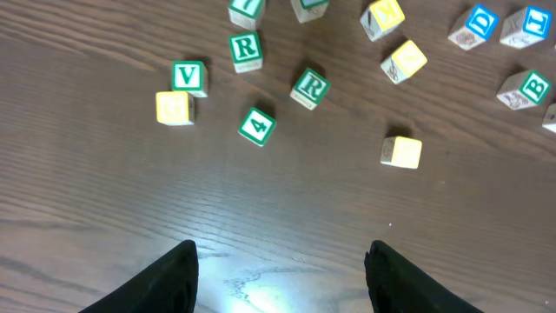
(1) sideways offset the plain yellow block at (402, 148) vs gripper
(in inches) Tell me briefly.
Solution: Roughly 5.1 in right.
(2) What forward advance puts the fingertips level with the plain yellow block at (402, 148) (inches)? Tell me briefly.
Solution: 8.0 in more.
